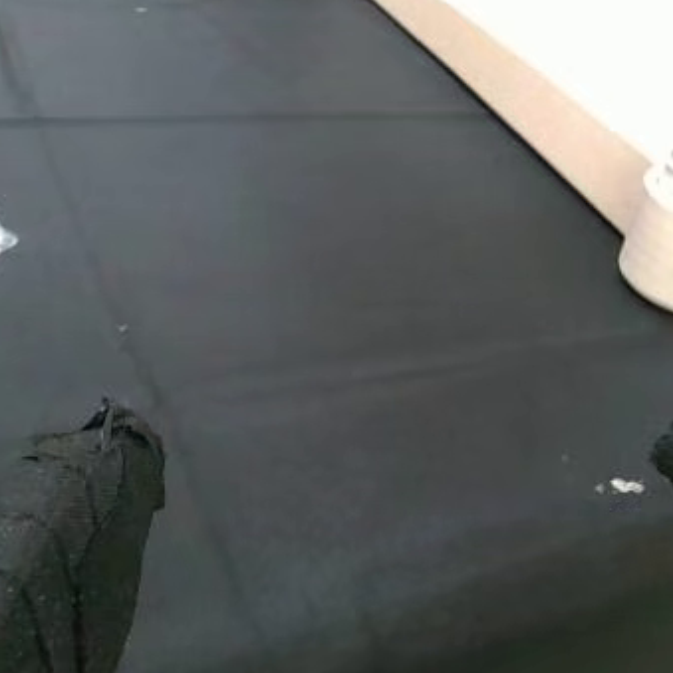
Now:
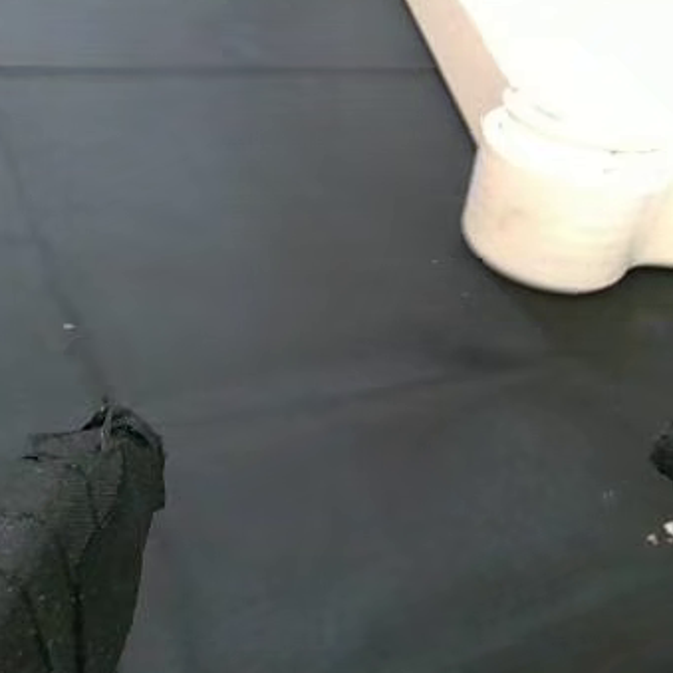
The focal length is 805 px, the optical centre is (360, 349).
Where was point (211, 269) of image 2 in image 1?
[240, 282]
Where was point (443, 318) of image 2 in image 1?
[438, 322]
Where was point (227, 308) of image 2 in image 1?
[254, 314]
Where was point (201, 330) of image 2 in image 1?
[233, 331]
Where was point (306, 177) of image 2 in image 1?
[320, 206]
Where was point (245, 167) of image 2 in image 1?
[267, 199]
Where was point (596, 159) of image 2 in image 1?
moved
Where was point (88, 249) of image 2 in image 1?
[136, 267]
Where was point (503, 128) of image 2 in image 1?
moved
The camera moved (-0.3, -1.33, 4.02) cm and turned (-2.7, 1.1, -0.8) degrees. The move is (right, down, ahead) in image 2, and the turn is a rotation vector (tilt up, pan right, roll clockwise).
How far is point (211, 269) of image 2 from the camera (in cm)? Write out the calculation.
In image 1: (240, 282)
Lens distortion: small
Corrected for the turn = (240, 282) rotated by (2.7, -1.1, 0.8) degrees = (225, 242)
Parallax in y = 242 - 269 = -27 px
Pixels from centre = 242 - 349 = -107 px
Depth = (focal length * move down - pixels from centre * move ahead) / parallax = (805 * (-1.33) - (-107) * 4.02) / (-27) = (-1070.65 - (-430.14)) / (-27) = -640.51 / (-27) = 23.7 cm
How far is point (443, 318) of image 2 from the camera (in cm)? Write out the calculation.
In image 1: (438, 322)
Lens distortion: small
Corrected for the turn = (438, 322) rotated by (2.7, -1.1, 0.8) degrees = (423, 285)
Parallax in y = 285 - 318 = -33 px
Pixels from centre = 285 - 349 = -64 px
Depth = (focal length * move down - pixels from centre * move ahead) / parallax = (805 * (-1.33) - (-64) * 4.02) / (-33) = (-1070.65 - (-257.28)) / (-33) = -813.37 / (-33) = 24.6 cm
